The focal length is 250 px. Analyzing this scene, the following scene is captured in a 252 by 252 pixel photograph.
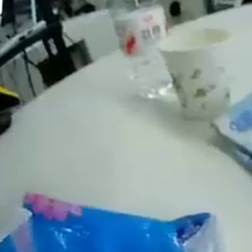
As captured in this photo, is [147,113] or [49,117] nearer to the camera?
[147,113]

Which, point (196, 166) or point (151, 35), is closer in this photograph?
point (196, 166)

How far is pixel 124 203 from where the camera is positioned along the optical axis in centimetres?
19.1

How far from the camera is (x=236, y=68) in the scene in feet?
1.045

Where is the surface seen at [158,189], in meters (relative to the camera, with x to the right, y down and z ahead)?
(0.025, 0.049, 0.189)

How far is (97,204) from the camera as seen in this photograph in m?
0.201

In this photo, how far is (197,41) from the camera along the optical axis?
243 mm

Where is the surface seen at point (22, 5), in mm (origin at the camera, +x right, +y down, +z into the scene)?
(-298, -330, 574)

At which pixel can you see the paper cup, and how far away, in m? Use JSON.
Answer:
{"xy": [197, 69], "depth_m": 0.207}

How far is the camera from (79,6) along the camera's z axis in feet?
15.295

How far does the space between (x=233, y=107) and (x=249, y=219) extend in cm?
10.8

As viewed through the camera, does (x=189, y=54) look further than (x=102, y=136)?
No

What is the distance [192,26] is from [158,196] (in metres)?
0.539

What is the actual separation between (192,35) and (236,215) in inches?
7.38

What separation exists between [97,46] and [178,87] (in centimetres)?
178.6

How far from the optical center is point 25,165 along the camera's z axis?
0.311 metres

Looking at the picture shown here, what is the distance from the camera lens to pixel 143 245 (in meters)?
0.131

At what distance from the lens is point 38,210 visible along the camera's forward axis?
0.132 meters
